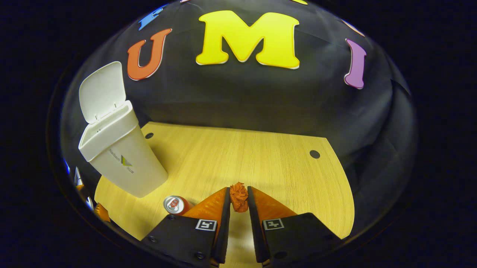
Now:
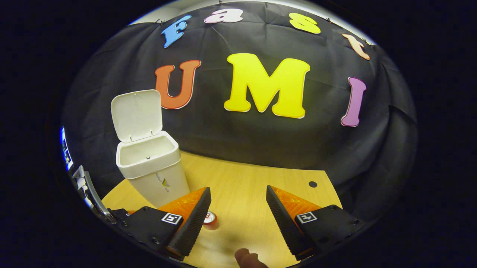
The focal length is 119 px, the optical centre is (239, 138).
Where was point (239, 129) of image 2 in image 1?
[217, 87]
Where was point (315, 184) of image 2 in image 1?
[317, 154]
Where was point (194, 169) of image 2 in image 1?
[172, 142]
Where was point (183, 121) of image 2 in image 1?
[156, 89]
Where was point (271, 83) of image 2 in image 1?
[253, 32]
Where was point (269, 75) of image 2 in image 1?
[249, 25]
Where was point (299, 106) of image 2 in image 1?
[291, 55]
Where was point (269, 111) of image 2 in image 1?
[253, 61]
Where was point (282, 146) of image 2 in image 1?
[274, 105]
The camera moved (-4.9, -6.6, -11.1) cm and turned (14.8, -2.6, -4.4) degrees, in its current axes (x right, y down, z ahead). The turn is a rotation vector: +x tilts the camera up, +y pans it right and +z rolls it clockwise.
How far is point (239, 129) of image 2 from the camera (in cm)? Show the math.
In image 1: (217, 87)
Lens distortion: too large to triangulate
Depth ≈ 56.3 cm
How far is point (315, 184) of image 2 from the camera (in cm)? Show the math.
In image 1: (317, 154)
Lens distortion: too large to triangulate
Depth ≈ 51.7 cm
